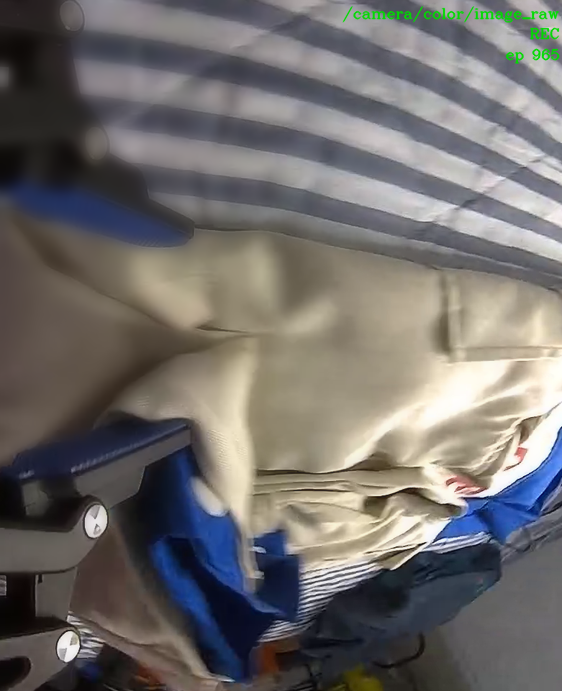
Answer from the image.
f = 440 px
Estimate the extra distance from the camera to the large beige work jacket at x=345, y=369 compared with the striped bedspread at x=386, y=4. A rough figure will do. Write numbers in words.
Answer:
sixty-eight millimetres
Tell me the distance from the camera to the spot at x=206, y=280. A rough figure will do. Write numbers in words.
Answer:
one hundred fifty-seven millimetres
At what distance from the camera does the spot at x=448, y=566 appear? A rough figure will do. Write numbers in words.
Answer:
five hundred thirty-two millimetres
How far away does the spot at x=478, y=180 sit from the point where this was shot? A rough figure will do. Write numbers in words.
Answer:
one hundred seventy-seven millimetres
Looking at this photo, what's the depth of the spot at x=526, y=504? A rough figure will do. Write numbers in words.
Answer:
four hundred seventeen millimetres
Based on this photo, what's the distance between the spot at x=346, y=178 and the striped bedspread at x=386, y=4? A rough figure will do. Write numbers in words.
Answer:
seventy-one millimetres
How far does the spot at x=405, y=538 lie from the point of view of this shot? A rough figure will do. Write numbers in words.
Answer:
three hundred sixty-eight millimetres
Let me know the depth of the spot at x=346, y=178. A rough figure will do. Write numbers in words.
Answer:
one hundred sixty-two millimetres
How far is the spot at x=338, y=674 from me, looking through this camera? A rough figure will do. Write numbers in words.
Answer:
six hundred eighteen millimetres
